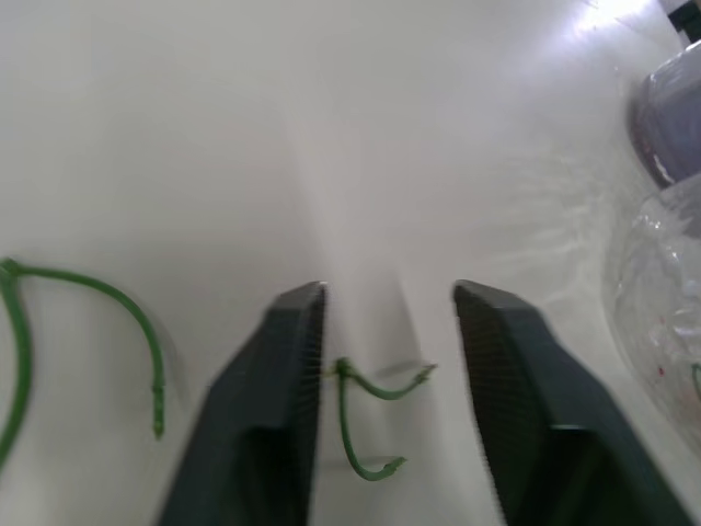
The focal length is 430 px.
Question: Compute the depth of the spot at (583, 377) in camera coordinates. I need it in cm. Number only.
Answer: 6.4

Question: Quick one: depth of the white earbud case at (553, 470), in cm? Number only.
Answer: Not in frame.

Question: I'm trying to figure out if the spot at (406, 283) or the spot at (164, 282) is closer to the camera. Which?
Answer: spot at (164, 282)

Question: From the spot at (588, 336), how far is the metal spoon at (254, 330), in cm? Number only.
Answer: No metal spoon in this image.

